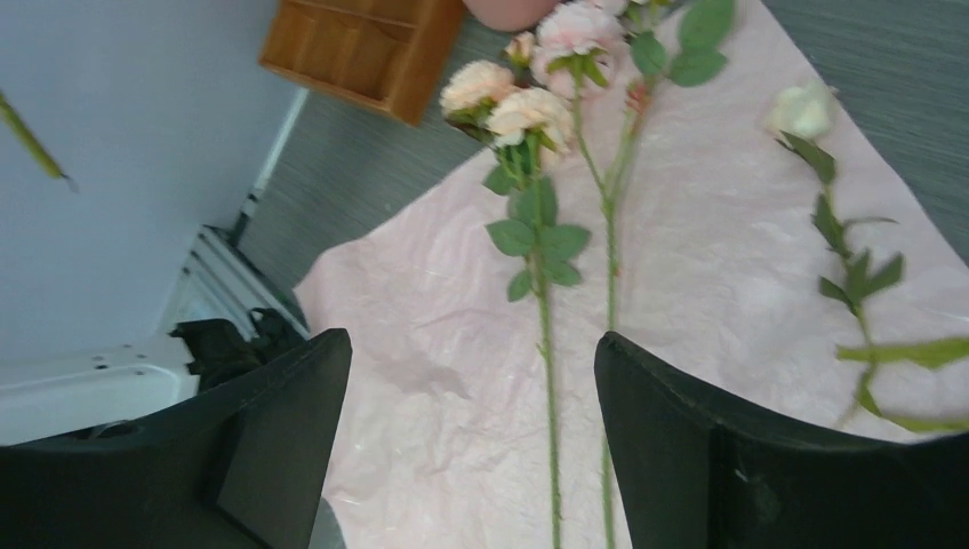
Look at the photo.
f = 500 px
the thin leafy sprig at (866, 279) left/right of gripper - right
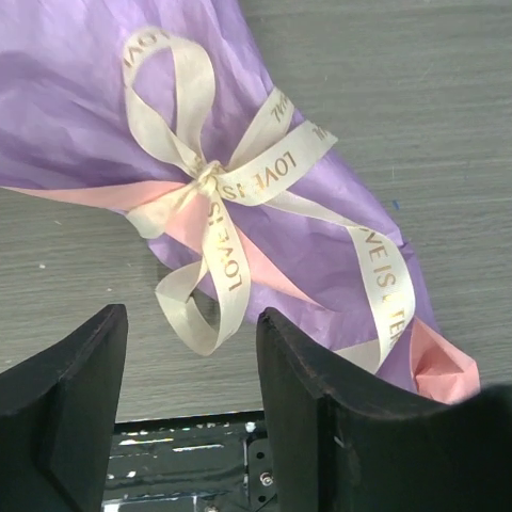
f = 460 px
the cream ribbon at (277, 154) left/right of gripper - right
